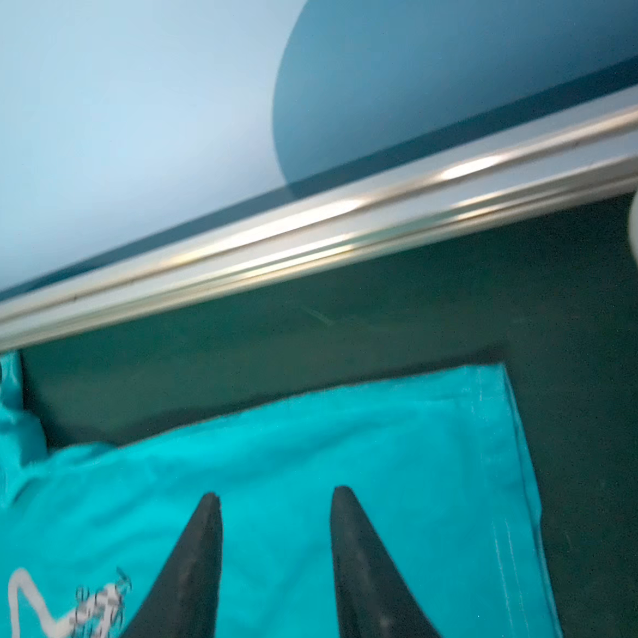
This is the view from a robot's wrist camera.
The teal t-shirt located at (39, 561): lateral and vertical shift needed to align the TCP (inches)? left by 8.1; down by 10.2
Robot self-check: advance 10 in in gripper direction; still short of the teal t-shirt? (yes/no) No
